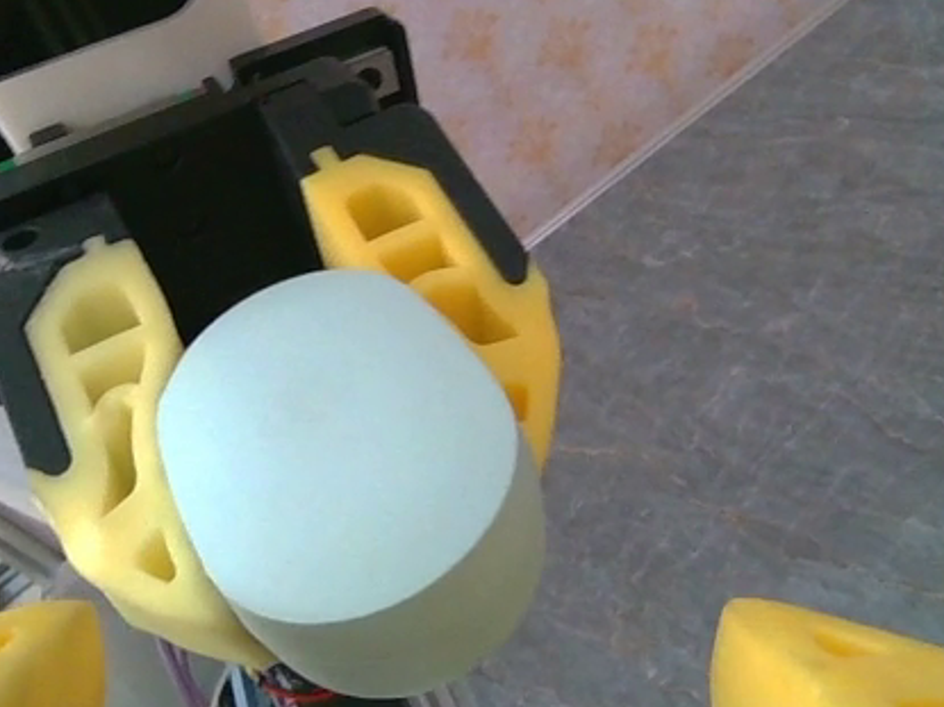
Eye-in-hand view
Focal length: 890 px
breadth of the case (centimeters) ... 3.8
